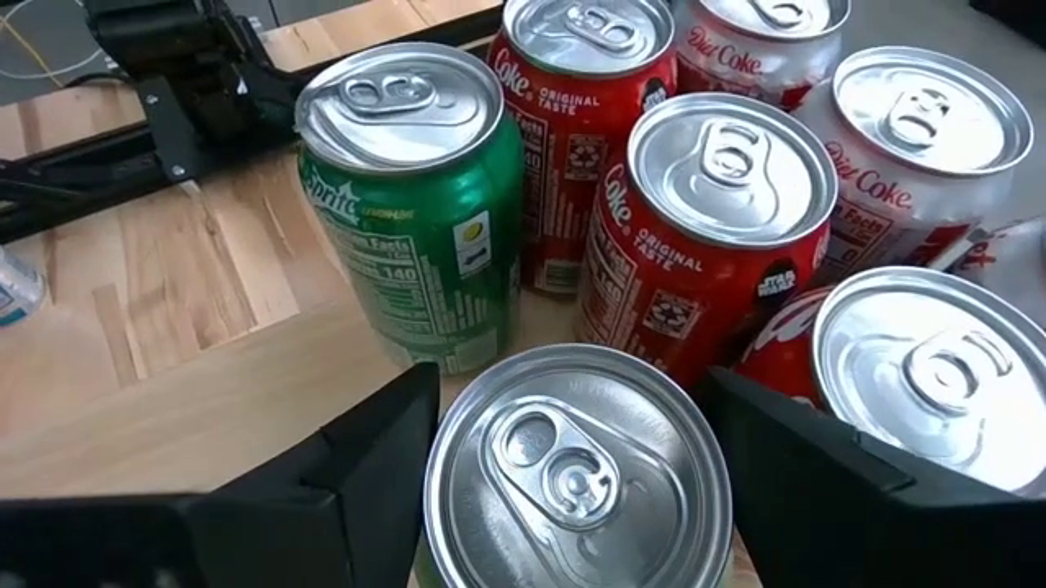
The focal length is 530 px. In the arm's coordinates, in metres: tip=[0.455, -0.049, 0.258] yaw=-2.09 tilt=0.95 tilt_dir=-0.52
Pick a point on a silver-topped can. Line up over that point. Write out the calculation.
Silver-topped can: pixel (572, 466)
Where the gripper would land: (584, 383)
Offset right in the picture ≈ -0.004 m
Offset up in the picture ≈ -0.019 m
Picture right, in the arm's axes = (cos(yaw), sin(yaw)) = (cos(-2.09), sin(-2.09)) = (-0.496, -0.868)
Picture up, in the arm's axes = (-sin(yaw), cos(yaw)) = (0.868, -0.496)
Move = offset right × picture right + offset up × picture up = -0.004 × (-0.496, -0.868) + (-0.019) × (0.868, -0.496) = (-0.015, 0.013) m
Goal = tip + move = (0.455, -0.049) + (-0.015, 0.013) = (0.440, -0.036) m
Length of the move = √((-0.015)² + 0.013²) = 0.01985 m
Lined up already (within 0.02 m)? 0.01985 < 0.02, so yes
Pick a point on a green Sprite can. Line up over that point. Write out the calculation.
Green Sprite can: pixel (411, 214)
Where the gripper would land: (584, 383)
Offset right in the picture ≈ -0.043 m
Offset up in the picture ≈ 0.049 m
Picture right, in the arm's axes = (cos(yaw), sin(yaw)) = (cos(-2.09), sin(-2.09)) = (-0.496, -0.868)
Picture up, in the arm's axes = (-sin(yaw), cos(yaw)) = (0.868, -0.496)
Move = offset right × picture right + offset up × picture up = -0.043 × (-0.496, -0.868) + 0.049 × (0.868, -0.496) = (0.064, 0.013) m
Goal = tip + move = (0.455, -0.049) + (0.064, 0.013) = (0.519, -0.036) m
Length of the move = √(0.064² + 0.013²) = 0.065 m
Lined up already (within 0.02 m)? 0.065 ≥ 0.02, so no
